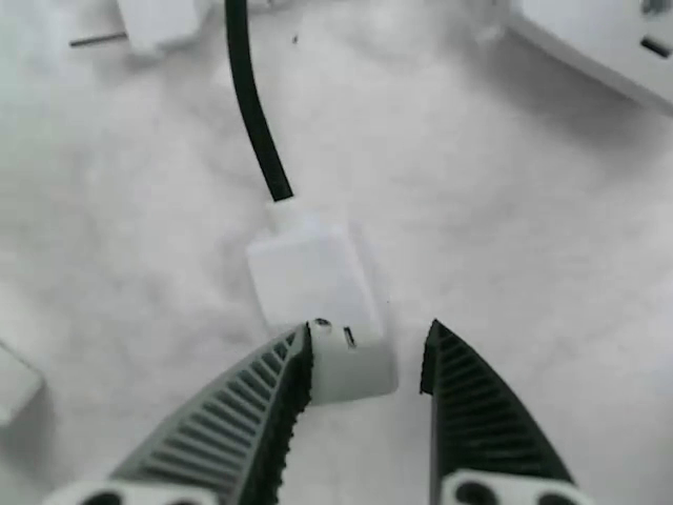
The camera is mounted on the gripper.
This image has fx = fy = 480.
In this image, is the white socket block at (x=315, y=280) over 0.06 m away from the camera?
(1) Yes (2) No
1
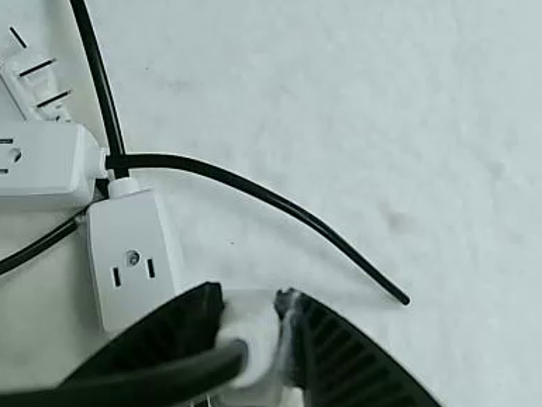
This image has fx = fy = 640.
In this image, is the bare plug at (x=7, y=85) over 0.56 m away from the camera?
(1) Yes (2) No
2
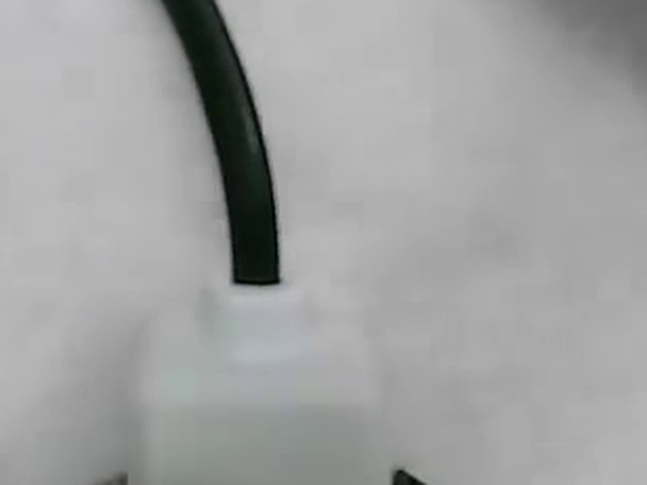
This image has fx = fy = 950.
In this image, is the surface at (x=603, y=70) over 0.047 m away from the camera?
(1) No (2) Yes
2
